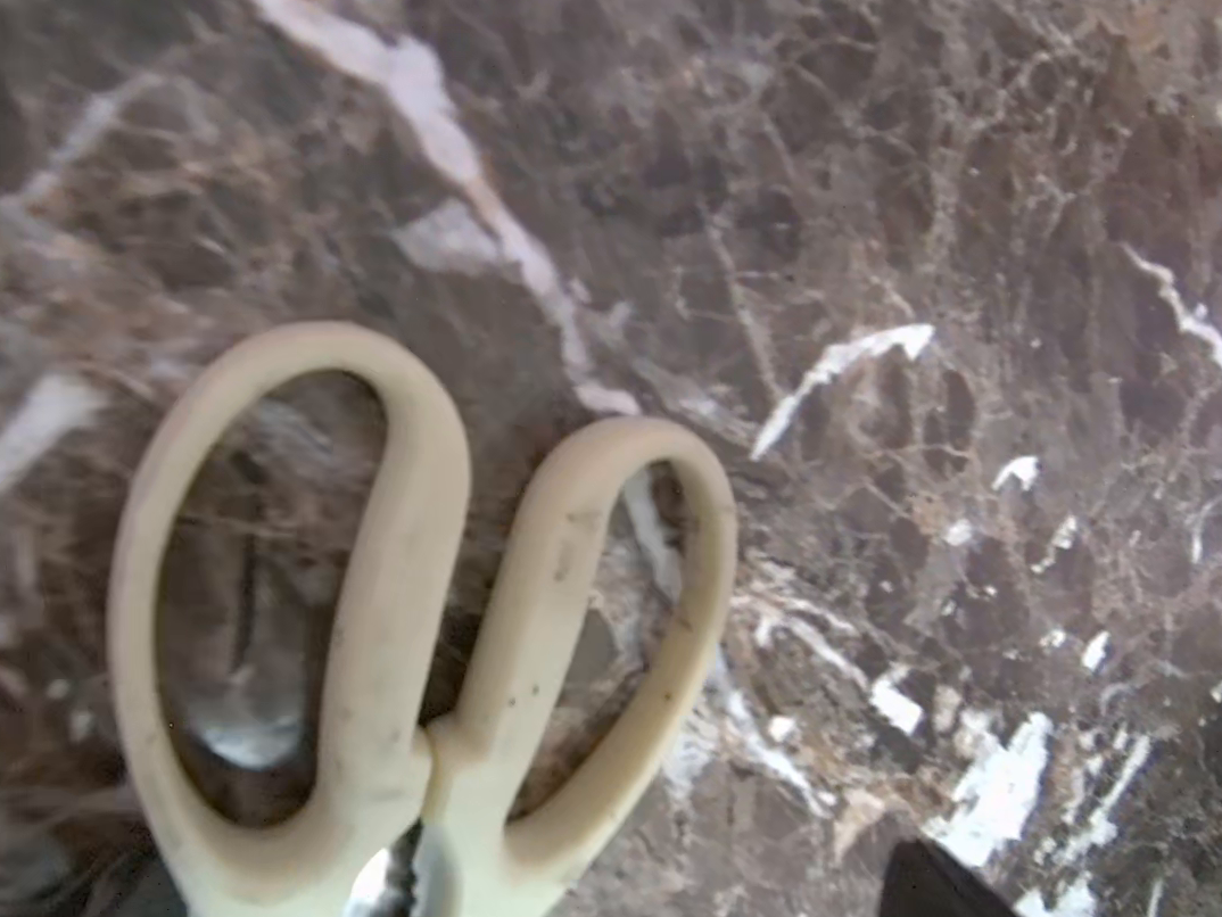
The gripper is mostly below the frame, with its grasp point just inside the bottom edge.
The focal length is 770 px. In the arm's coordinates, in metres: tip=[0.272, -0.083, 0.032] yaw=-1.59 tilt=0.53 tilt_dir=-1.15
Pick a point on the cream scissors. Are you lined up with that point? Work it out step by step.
Cream scissors: pixel (391, 749)
Going straight down, the gripper lands at: (479, 809)
Error right in the image ≈ -0.012 m
Error up in the image ≈ 0.014 m
Image right, in the arm's axes = (cos(yaw), sin(yaw)) = (cos(-1.59), sin(-1.59)) = (-0.019, -1.000)
Image up, in the arm's axes = (-sin(yaw), cos(yaw)) = (1.000, -0.019)
Move = error right * image right + error up * image up = -0.012 * (-0.019, -1.000) + 0.014 * (1.000, -0.019) = (0.014, 0.012) m
Goal = tip + move = (0.272, -0.083) + (0.014, 0.012) = (0.286, -0.071) m
Distance to move = sqrt(0.014^2 + 0.012^2) = 0.018 m
Lined up (within 0.02 m)? 0.018 < 0.02, so yes
